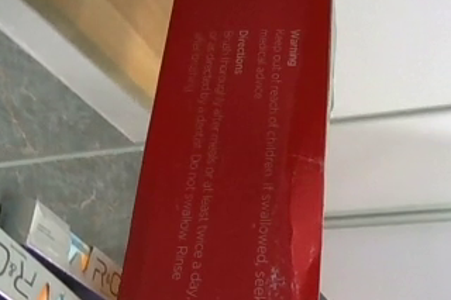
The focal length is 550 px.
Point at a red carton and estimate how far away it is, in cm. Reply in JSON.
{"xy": [233, 126], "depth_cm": 11.7}
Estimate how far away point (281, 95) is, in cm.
12.0
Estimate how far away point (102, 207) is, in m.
0.685
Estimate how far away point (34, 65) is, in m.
0.572
